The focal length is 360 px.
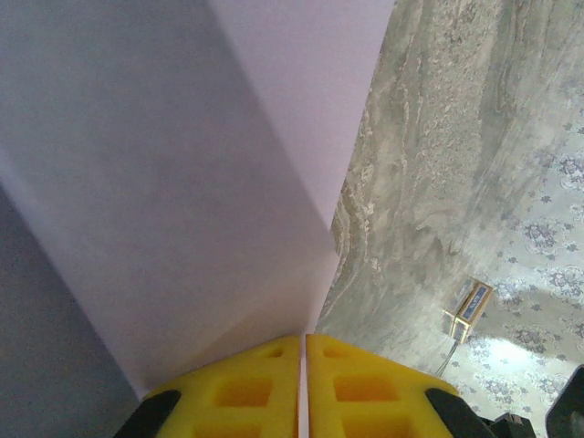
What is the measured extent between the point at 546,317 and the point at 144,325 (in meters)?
0.695

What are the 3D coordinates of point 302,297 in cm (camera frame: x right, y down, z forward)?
(0.2, 2.2, 10.2)

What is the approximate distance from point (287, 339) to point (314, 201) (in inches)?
1.32

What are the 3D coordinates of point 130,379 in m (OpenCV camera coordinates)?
(-0.031, 0.030, 0.067)

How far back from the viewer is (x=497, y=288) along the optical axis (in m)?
0.626

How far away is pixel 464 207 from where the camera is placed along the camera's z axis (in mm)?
213

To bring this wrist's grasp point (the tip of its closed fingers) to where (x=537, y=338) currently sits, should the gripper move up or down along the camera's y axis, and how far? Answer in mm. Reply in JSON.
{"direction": "down", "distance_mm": 164}

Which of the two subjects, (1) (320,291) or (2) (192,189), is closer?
(2) (192,189)

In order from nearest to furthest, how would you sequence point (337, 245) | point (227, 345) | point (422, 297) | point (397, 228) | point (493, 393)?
point (227, 345) < point (337, 245) < point (397, 228) < point (422, 297) < point (493, 393)

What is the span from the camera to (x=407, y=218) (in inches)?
5.72

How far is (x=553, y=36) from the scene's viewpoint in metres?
0.196

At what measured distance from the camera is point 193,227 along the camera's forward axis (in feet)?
0.208

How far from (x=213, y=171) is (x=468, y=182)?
172mm

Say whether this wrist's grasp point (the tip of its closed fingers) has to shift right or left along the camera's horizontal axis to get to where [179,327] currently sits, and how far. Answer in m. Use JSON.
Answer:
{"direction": "left", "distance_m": 0.024}

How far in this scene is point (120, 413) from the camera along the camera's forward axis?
6.9cm

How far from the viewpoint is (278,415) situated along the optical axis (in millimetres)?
56

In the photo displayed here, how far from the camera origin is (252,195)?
7.0cm

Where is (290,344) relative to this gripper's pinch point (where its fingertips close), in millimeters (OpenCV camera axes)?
(-3, -6, -11)

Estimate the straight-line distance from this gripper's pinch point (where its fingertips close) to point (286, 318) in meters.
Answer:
0.010

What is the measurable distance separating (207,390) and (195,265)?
0.074 feet

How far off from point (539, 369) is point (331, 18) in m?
0.722

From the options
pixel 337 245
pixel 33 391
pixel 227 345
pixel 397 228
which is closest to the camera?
pixel 33 391

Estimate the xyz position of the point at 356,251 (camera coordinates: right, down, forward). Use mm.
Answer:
(20, 11, 121)

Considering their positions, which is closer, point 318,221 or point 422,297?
point 318,221

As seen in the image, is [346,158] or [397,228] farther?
[397,228]

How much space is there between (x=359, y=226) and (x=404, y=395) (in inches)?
2.37

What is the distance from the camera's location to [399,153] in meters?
0.113
